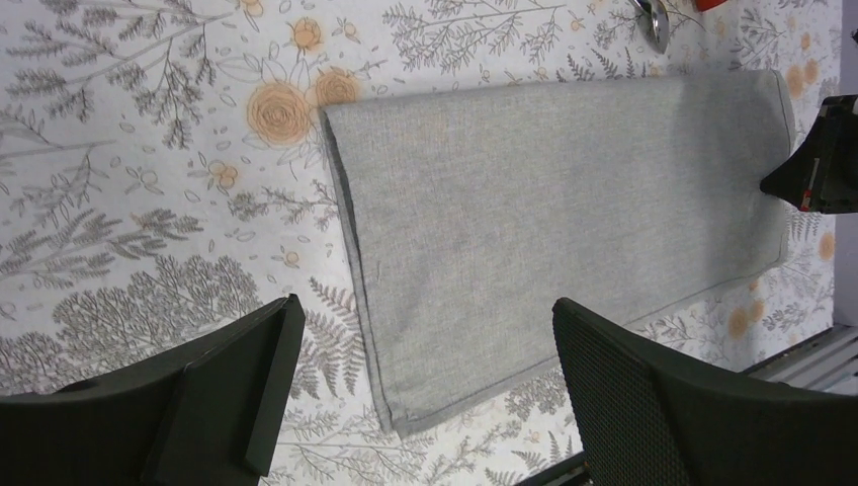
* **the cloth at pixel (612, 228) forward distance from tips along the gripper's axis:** 20.1 cm.
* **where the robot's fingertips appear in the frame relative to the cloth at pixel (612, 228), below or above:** Below.
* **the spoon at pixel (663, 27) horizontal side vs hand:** Right.
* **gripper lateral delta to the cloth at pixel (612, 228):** Right: 17.6 cm.
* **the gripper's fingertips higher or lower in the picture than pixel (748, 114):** Lower.
